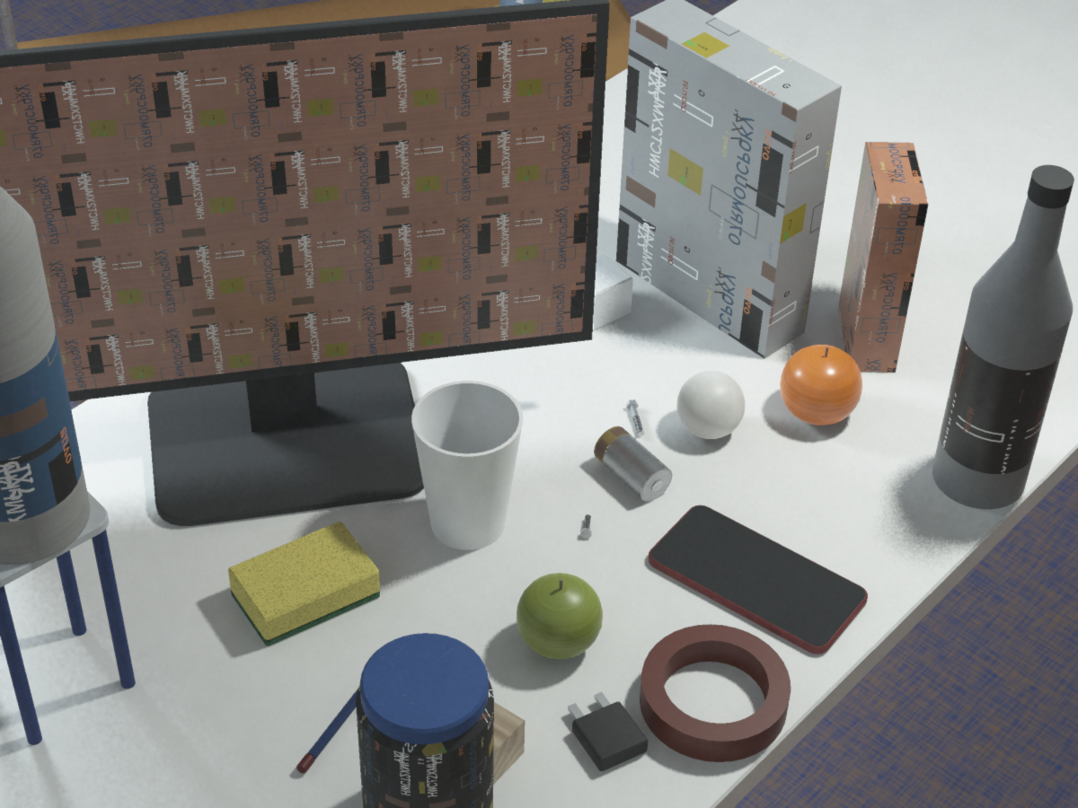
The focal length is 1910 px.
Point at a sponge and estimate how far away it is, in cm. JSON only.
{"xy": [304, 583], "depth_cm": 142.4}
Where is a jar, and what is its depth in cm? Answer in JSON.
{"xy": [426, 725], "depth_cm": 118.5}
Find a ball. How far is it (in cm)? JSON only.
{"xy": [711, 404], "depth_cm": 155.3}
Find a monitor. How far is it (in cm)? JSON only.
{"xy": [307, 231], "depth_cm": 143.4}
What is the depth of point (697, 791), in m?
1.33
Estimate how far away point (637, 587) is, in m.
1.47
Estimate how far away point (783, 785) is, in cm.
224.7
